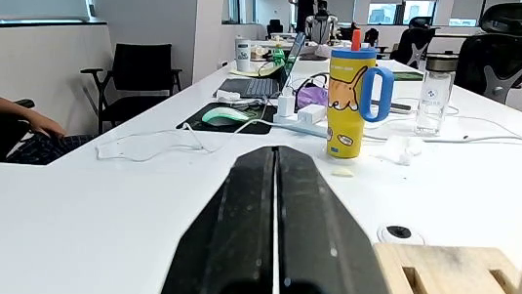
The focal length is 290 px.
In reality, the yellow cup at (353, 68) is eleven centimetres wide.
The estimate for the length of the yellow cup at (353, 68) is twenty-one centimetres.
